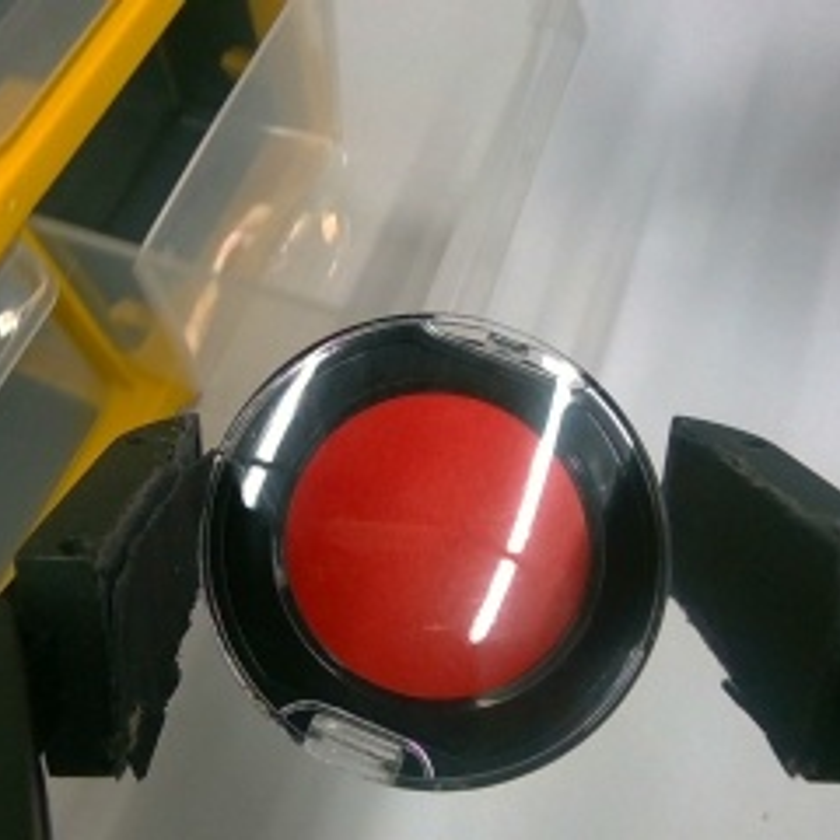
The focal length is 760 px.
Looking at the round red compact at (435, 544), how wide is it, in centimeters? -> 5.3 centimeters
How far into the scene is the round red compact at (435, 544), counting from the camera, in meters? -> 0.086 meters
